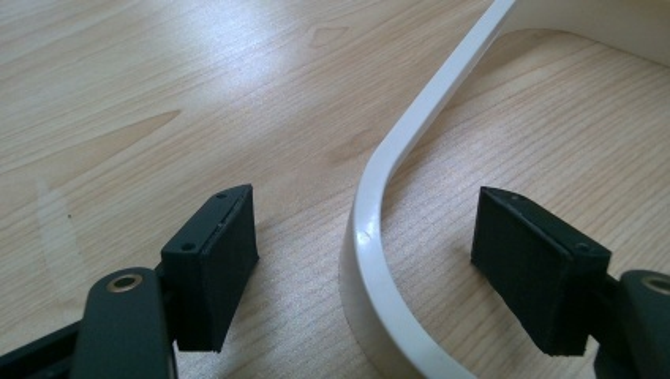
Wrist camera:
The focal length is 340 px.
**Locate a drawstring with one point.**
I don't see any drawstring in this image.

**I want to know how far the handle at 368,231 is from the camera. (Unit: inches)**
Seen from the camera, the handle at 368,231 lies at a depth of 3.0 inches.

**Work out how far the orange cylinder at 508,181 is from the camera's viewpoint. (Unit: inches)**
I can't tell, because I don't see any orange cylinder.

